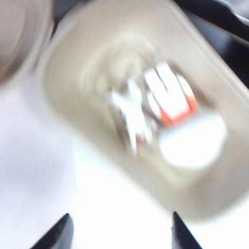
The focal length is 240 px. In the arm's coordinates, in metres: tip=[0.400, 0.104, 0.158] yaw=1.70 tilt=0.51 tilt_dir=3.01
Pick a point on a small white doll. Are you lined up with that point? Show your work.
Small white doll: at (130, 117)
Where the gripper would land: (120, 167)
Offset right in the picture ≈ 0.008 m
Offset up in the picture ≈ 0.037 m
Picture right, in the arm's axes = (cos(yaw), sin(yaw)) = (cos(1.70), sin(1.70)) = (-0.129, 0.992)
Picture up, in the arm's axes = (-sin(yaw), cos(yaw)) = (-0.992, -0.129)
Move = offset right × picture right + offset up × picture up = 0.008 × (-0.129, 0.992) + 0.037 × (-0.992, -0.129) = (-0.038, 0.003) m
Target = tip + move = (0.400, 0.104) + (-0.038, 0.003) = (0.362, 0.107) m
Distance to move = √((-0.038)² + 0.003²) = 0.038 m
Lined up (within 0.02 m)? 0.038 ≥ 0.02, so no
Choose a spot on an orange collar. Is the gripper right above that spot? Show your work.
Orange collar: at (176, 118)
Where the gripper would land: (120, 167)
Offset right in the picture ≈ 0.046 m
Offset up in the picture ≈ 0.036 m
Picture right, in the arm's axes = (cos(yaw), sin(yaw)) = (cos(1.70), sin(1.70)) = (-0.129, 0.992)
Picture up, in the arm's axes = (-sin(yaw), cos(yaw)) = (-0.992, -0.129)
Move = offset right × picture right + offset up × picture up = 0.046 × (-0.129, 0.992) + 0.036 × (-0.992, -0.129) = (-0.042, 0.041) m
Target = tip + move = (0.400, 0.104) + (-0.042, 0.041) = (0.358, 0.145) m
Distance to move = √((-0.042)² + 0.041²) = 0.059 m
Lined up (within 0.02 m)? 0.059 ≥ 0.02, so no
